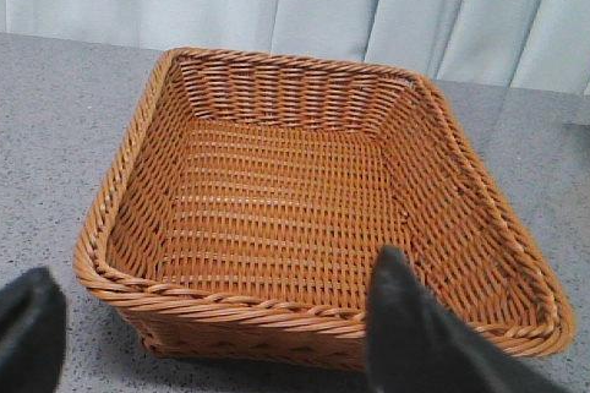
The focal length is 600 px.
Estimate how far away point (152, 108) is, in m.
0.439
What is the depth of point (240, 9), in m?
0.712
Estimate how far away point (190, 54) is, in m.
0.540
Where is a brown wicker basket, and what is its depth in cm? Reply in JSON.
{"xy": [262, 176], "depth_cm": 47.2}
